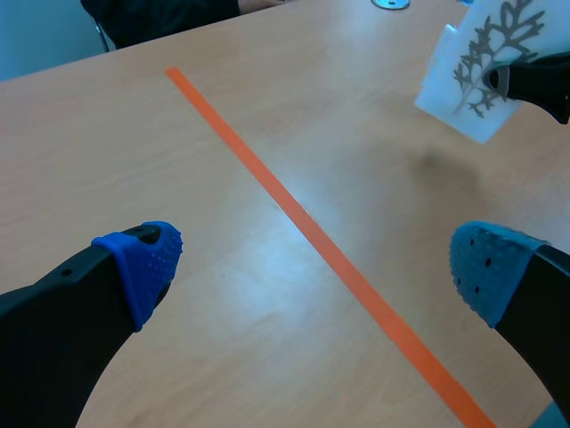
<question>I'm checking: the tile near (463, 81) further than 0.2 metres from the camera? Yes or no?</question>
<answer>Yes.</answer>
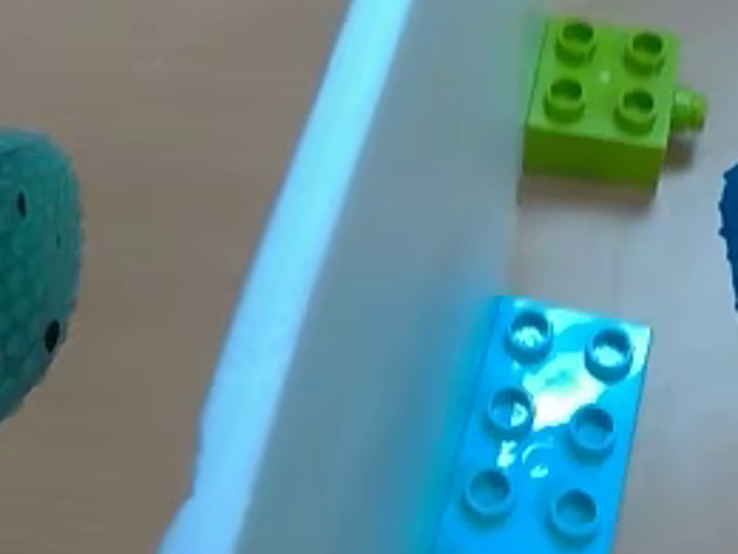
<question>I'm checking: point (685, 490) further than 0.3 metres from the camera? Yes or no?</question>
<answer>No.</answer>
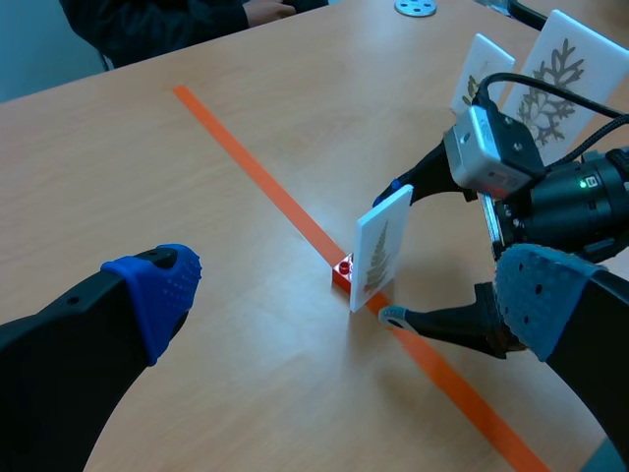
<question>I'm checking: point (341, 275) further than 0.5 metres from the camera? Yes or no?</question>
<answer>No.</answer>
